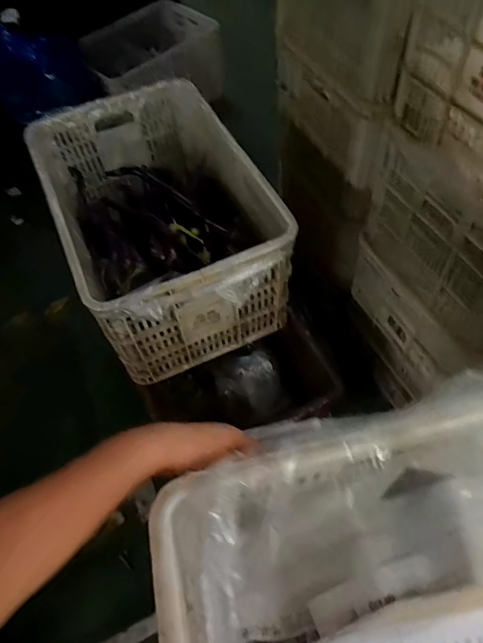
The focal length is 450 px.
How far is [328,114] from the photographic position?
100.9 centimetres

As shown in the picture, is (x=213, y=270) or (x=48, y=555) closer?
(x=48, y=555)

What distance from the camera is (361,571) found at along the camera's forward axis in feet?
1.133

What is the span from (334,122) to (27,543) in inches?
38.12

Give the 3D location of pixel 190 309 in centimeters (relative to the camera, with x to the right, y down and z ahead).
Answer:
(-10.1, -2.4, 90.6)

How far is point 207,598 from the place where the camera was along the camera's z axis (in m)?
0.329

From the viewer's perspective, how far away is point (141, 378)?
1065mm

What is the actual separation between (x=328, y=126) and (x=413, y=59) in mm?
296

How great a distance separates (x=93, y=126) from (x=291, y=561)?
1060 millimetres

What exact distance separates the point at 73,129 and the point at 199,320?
548mm

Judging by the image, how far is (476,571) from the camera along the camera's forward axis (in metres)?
0.326

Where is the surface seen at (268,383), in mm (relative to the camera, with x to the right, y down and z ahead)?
(72, 165, 1205)

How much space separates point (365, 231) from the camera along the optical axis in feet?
3.549

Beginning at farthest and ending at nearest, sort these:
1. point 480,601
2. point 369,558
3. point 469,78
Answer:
point 469,78
point 369,558
point 480,601

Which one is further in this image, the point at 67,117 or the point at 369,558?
the point at 67,117

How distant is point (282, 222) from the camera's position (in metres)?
0.884

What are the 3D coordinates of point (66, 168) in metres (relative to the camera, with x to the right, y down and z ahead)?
(-0.437, -0.383, 1.132)

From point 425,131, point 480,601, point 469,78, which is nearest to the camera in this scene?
point 480,601

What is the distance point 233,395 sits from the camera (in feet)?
4.090

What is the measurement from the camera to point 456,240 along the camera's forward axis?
2.697 feet

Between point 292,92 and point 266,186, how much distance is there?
1.191 feet

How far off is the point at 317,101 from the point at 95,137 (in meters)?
0.540

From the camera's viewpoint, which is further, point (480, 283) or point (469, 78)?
point (480, 283)
